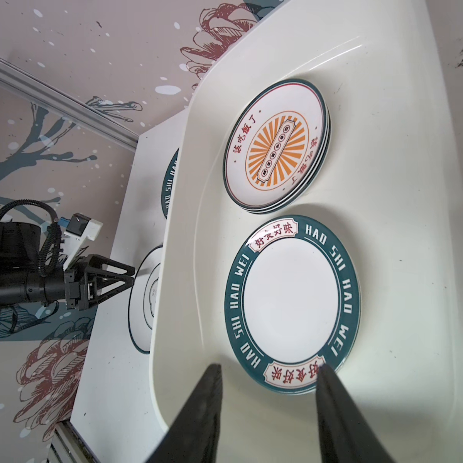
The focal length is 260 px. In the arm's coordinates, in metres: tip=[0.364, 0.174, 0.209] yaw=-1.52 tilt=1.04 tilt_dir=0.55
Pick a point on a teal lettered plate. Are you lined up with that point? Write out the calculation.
Teal lettered plate: at (291, 303)
Spot straight below the gripper: (400, 354)
Offset right in the image ≈ -0.106 m
Offset up in the image ≈ 0.049 m
Image right, in the arm's axes = (cos(yaw), sin(yaw)) = (cos(-1.52), sin(-1.52)) = (0.051, -0.999)
Image up, in the arm's axes = (-sin(yaw), cos(yaw)) = (0.999, 0.051)
Move = offset right × image right + offset up × image up = -0.106 × (0.051, -0.999) + 0.049 × (0.999, 0.051) = (0.044, 0.108) m
Target = tip + move = (0.364, 0.174) + (0.044, 0.108) = (0.408, 0.282) m
Distance to move = √(0.044² + 0.108²) = 0.117 m
Lined up (within 0.02 m)? 0.117 ≥ 0.02, so no
